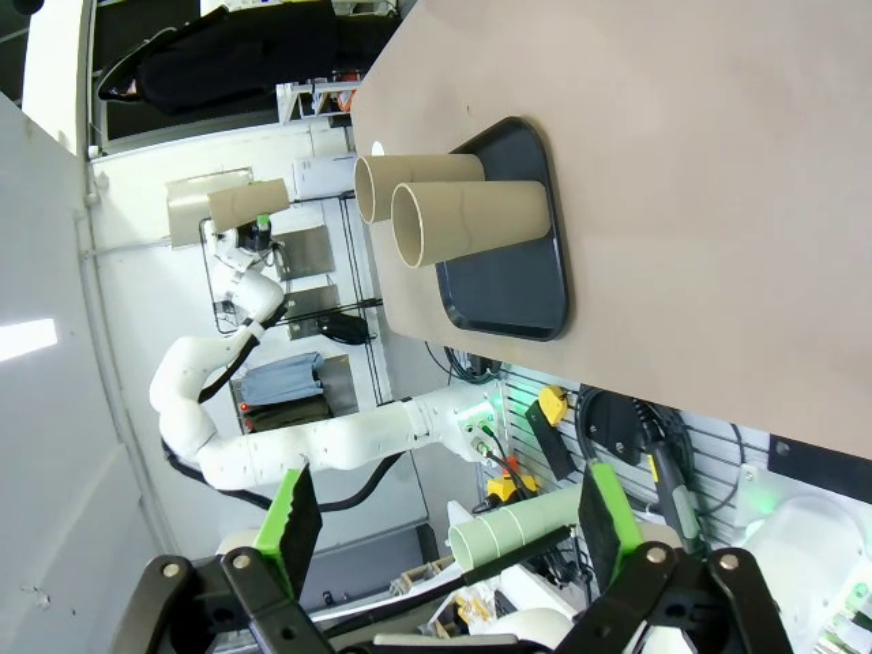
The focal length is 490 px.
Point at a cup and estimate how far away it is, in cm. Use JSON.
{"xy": [446, 221], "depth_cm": 45.8}
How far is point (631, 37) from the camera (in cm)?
34.5
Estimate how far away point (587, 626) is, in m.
0.08
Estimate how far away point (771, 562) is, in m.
0.38
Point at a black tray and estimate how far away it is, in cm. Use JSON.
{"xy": [507, 292], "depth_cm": 64.8}
